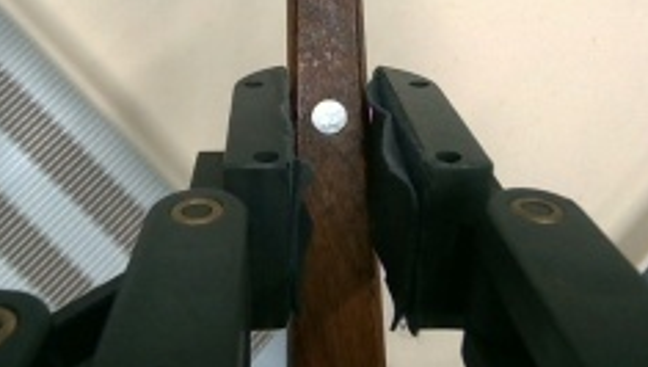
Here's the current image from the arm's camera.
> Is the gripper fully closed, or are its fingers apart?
The gripper is partly open, with its fingers apart on either side of an object.
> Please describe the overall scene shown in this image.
A black two-fingered gripper is positioned around a brown wooden piece with a round, silver-coloured rivet. Behind it is a plain cream-coloured surface, and a striped material in grey, white and pale blue is visible on the left.
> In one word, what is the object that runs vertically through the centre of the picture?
Handle
> I'd like the distance from the camera to the brown riveted wooden handle at (324, 67). [mm]
104
